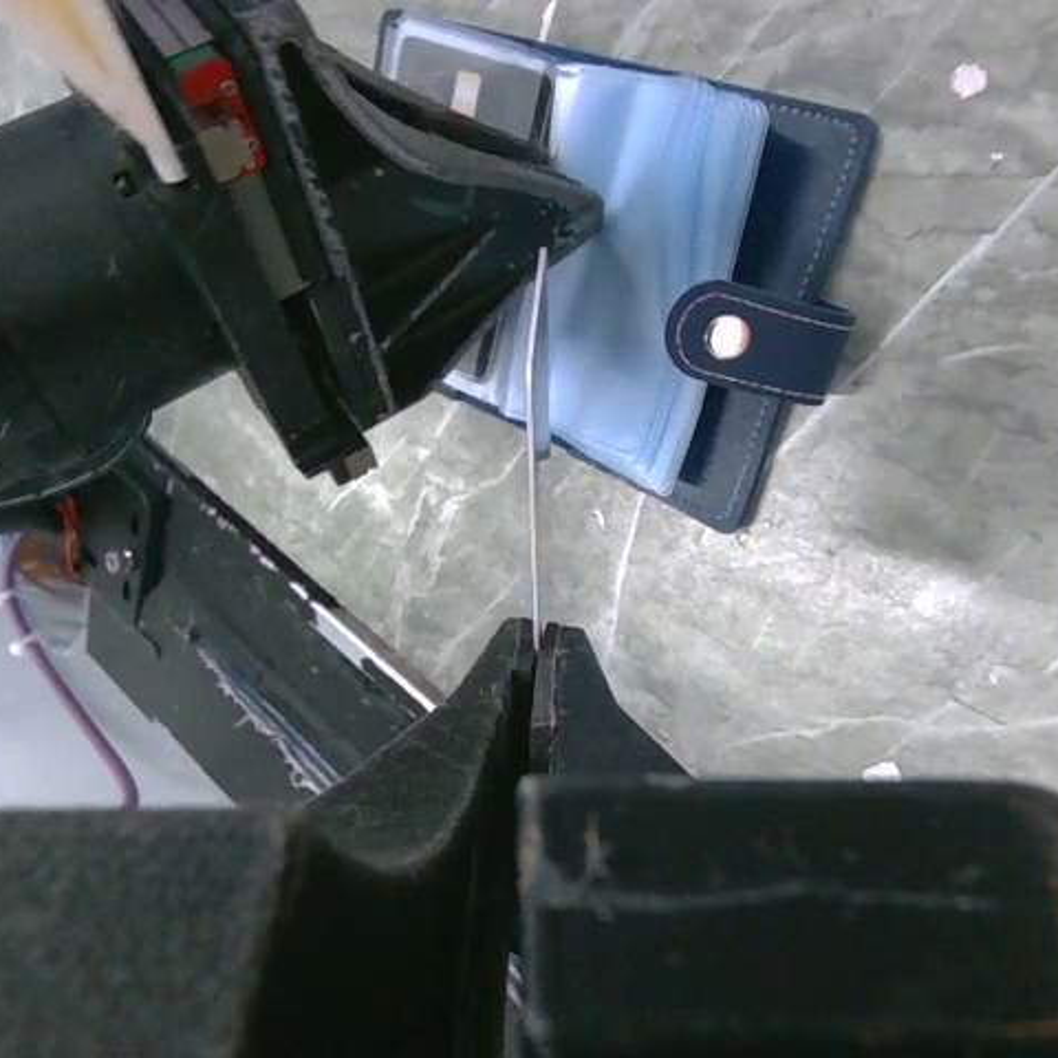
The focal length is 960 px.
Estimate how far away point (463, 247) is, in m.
0.222
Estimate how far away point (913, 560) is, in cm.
22.2
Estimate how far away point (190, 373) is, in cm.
18.2
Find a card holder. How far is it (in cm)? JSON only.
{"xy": [757, 340], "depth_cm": 19.5}
